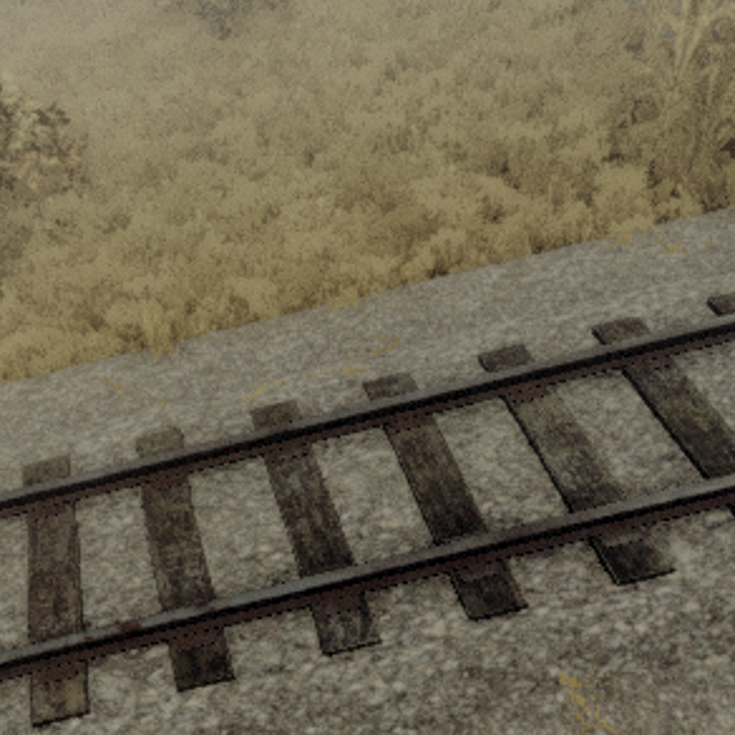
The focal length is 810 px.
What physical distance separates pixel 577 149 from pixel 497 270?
2.41 metres

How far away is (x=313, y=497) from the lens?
635cm

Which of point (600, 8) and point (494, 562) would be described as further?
point (600, 8)

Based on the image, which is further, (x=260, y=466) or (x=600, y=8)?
(x=600, y=8)

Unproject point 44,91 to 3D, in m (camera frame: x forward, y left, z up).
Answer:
(12.77, 5.11, 4.27)

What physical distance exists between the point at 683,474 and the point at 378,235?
4395 millimetres

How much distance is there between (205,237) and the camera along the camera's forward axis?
9.85 m

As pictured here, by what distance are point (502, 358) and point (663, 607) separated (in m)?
2.59

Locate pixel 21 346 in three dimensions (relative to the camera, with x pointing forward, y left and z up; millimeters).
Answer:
(8575, 3844, 254)

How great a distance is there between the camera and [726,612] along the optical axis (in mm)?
5704

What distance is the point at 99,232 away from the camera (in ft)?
33.4

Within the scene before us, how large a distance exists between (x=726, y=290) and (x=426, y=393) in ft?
9.94

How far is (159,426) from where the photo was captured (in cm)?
706

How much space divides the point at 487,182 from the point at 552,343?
3.04 meters

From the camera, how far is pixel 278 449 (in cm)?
671

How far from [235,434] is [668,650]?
3.67 m

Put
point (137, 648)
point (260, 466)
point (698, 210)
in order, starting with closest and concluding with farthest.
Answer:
point (137, 648) < point (260, 466) < point (698, 210)

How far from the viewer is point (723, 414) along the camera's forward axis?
7002 millimetres

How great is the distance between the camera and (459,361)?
24.8 feet

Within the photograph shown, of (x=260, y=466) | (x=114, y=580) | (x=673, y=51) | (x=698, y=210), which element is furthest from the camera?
(x=673, y=51)

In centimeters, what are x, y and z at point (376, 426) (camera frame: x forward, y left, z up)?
(690, -4, -52)

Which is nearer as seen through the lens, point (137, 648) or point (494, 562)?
point (137, 648)

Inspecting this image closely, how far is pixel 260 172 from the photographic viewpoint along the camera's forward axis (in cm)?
1119
